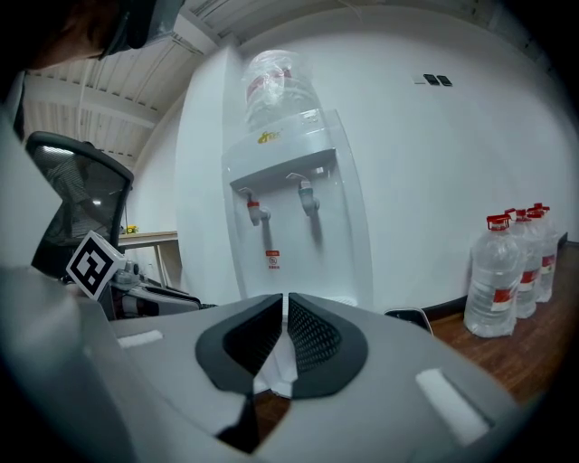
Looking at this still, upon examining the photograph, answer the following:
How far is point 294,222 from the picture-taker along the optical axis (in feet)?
0.914

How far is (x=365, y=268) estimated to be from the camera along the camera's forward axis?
208mm

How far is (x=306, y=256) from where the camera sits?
27.2 centimetres

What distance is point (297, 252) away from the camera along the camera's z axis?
0.279 metres

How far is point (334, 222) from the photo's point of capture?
248 millimetres

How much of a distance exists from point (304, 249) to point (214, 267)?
52.8cm

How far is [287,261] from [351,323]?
23.1 centimetres

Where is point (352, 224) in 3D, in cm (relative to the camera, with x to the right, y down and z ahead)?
(10.4, -0.6, 21.3)

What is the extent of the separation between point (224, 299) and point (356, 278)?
61.7 centimetres

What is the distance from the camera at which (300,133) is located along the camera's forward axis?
22.8cm

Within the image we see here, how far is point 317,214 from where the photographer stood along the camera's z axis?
0.261 m

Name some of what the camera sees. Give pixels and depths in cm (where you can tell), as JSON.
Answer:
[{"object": "mesh chair", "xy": [77, 195]}, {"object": "dispenser", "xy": [289, 208], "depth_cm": 28.1}]

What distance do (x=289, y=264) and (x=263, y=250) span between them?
0.219ft

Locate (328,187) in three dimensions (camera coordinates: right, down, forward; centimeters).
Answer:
(7.6, -7.8, 25.0)

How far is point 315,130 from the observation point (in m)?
0.219

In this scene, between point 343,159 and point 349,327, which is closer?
point 349,327

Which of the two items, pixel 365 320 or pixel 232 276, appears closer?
pixel 365 320

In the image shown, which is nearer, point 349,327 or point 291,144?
point 349,327
